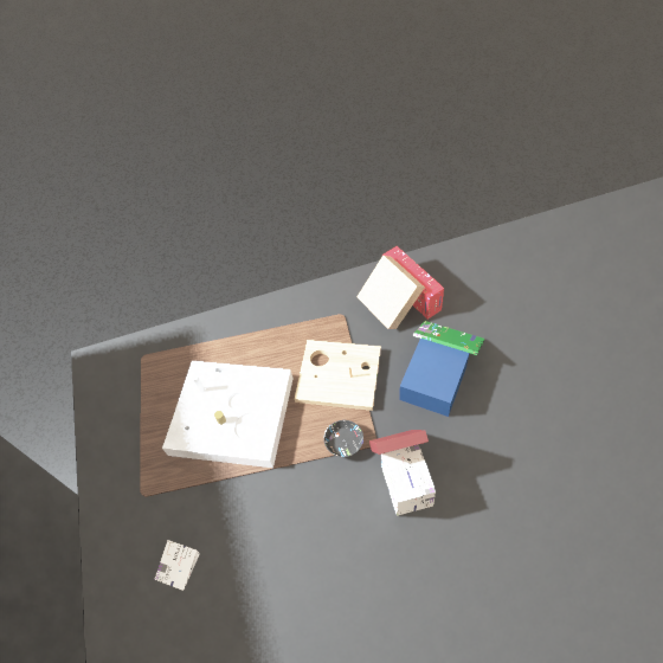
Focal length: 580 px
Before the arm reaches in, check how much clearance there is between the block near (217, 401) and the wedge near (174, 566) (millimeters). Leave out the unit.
131

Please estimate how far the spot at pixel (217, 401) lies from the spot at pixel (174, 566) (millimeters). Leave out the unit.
254

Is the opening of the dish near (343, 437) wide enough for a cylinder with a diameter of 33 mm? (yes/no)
yes

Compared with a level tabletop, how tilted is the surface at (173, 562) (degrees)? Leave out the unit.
19

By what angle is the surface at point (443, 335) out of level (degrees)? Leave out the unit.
36

